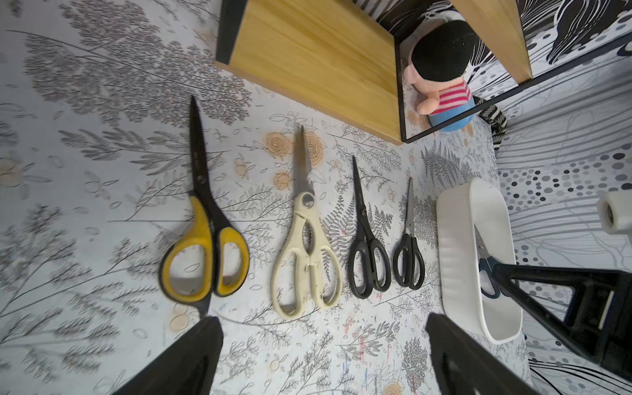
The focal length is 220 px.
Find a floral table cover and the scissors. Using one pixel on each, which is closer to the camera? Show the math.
Floral table cover: pixel (106, 65), depth ≈ 17.2 cm
Scissors: pixel (308, 264), depth ≈ 23.1 cm
Comparison: 17.2 < 23.1
Answer: floral table cover
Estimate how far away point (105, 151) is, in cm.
16.4
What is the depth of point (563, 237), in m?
0.58
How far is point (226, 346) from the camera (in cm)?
18.9
